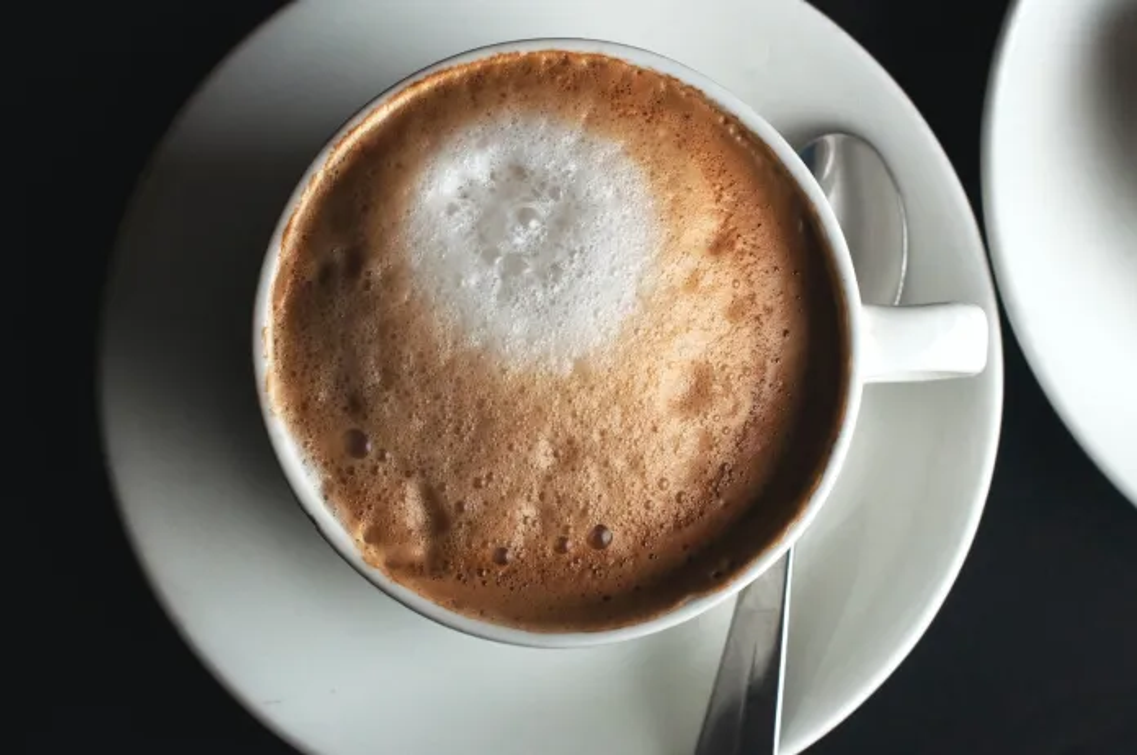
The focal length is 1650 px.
(1) What would you say the width of the coffee cup handle near x=923, y=342 is (cm)? Tell me briefly.
Solution: About 1.2 cm across.
(2) The white ceramic coffee cup width (cm)? Tell me briefly.
Solution: About 9.1 cm, judging by the image.
(3) Can I get the width of the cappuccino (cm)? Tell me briefly.
Solution: About 9.2 cm across.
(4) Estimate the distance from the camera to the white ceramic coffee cup. Measure in cm. Tell me briefly.
Solution: The depth is 26.4 cm.
